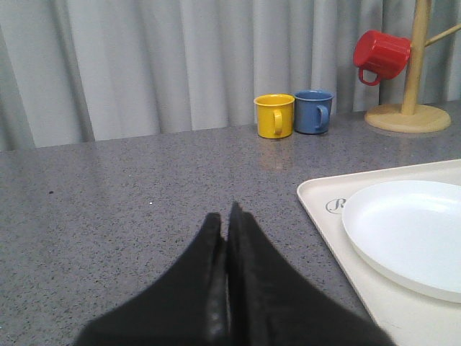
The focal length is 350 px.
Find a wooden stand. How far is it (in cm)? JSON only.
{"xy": [408, 117], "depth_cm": 69.3}
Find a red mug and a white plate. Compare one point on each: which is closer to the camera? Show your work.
Red mug: at (382, 53), depth: about 61.1 cm
White plate: at (402, 223), depth: about 39.6 cm
Comparison: 39.6 < 61.1
Closer to the camera: white plate
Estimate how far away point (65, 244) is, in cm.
41.0
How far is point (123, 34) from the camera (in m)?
0.65
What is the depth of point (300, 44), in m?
0.72
